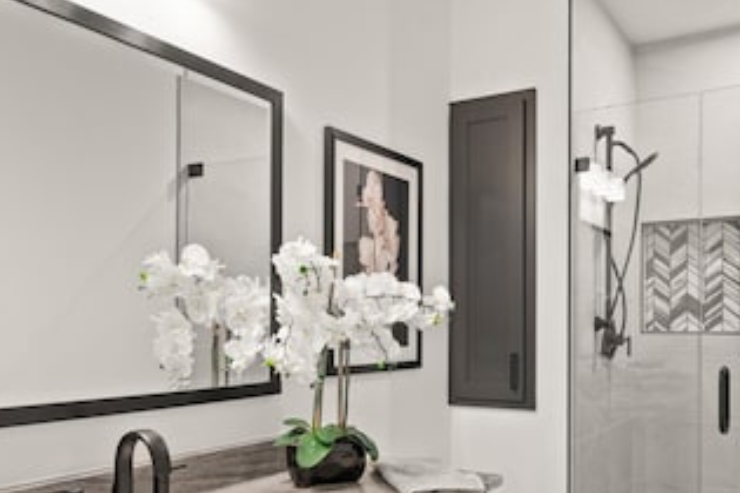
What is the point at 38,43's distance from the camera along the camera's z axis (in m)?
1.60

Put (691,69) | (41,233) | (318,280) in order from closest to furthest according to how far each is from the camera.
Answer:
(41,233)
(318,280)
(691,69)

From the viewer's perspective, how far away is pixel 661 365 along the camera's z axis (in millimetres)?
2797

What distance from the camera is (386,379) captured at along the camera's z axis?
2.51 m

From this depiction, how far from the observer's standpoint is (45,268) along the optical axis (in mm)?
1549

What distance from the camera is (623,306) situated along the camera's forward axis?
2.89 metres

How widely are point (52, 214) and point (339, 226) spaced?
960 millimetres

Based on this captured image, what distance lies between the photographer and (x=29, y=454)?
1.47m

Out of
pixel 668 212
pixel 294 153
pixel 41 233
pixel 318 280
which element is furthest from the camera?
pixel 668 212

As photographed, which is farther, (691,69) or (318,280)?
(691,69)

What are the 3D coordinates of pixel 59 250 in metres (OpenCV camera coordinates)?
(-0.63, 0.02, 1.58)

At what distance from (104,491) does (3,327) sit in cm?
39

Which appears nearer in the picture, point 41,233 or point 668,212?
point 41,233

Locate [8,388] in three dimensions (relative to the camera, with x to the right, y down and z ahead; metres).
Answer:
(-0.68, 0.28, 1.45)

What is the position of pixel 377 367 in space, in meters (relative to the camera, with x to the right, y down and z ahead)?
(0.03, 0.40, 2.44)

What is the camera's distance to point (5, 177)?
1509mm

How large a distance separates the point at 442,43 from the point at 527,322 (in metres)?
1.15

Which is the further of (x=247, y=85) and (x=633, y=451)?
(x=633, y=451)

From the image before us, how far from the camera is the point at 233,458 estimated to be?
187 centimetres

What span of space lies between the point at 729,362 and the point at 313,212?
1.63 metres

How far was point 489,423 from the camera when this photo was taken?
2822 mm

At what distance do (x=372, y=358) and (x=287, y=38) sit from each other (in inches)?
38.8

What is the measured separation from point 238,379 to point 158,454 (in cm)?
43
